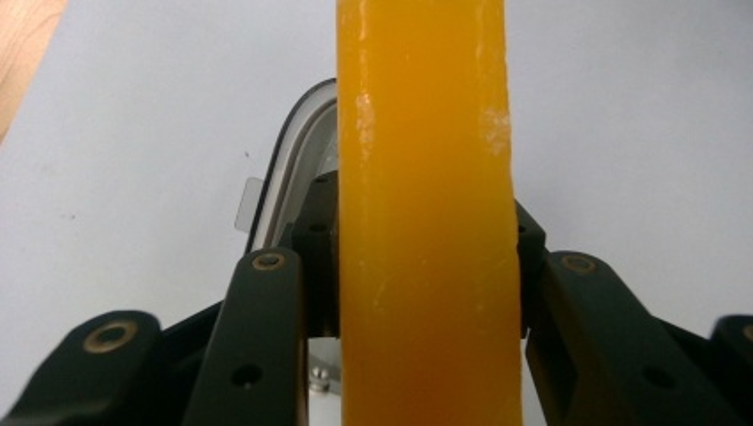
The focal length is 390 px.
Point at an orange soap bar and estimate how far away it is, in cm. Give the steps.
Location: (430, 276)
Endpoints: (339, 214), (513, 211)
Size in the image = sqrt((513 - 339)^2 + (214 - 211)^2) = 174 px
Actual size ≈ 3.4 cm
Distance = focal length * actual size / size in the image = 390 * 3.4 / 174 = 7.6 cm
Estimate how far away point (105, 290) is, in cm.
20.3
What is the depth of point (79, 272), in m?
0.204
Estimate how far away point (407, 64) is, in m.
0.075
